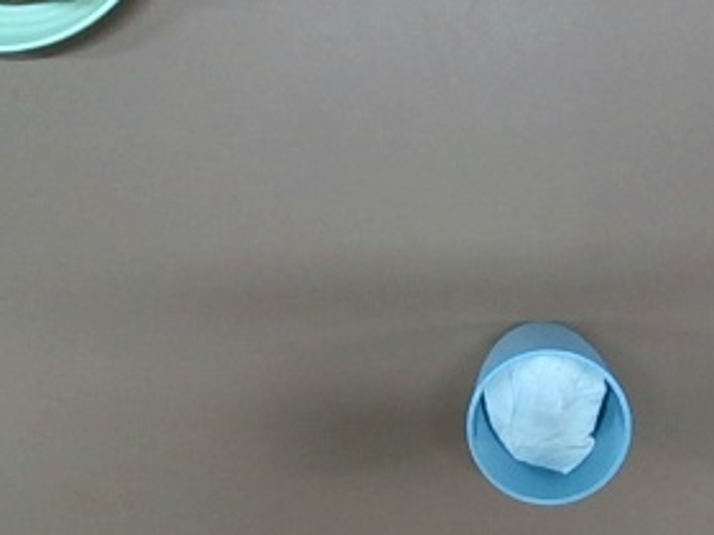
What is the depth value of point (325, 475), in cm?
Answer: About 60.1 cm from the camera.
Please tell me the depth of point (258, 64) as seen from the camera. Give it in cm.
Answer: It's roughly 55.8 cm from the lens.
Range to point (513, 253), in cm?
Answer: 56.2 cm from the camera.
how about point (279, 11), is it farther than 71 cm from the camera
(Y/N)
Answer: N.
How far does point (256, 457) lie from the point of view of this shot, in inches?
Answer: That's 23.8 in.
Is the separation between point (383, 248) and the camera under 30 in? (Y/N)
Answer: Y.
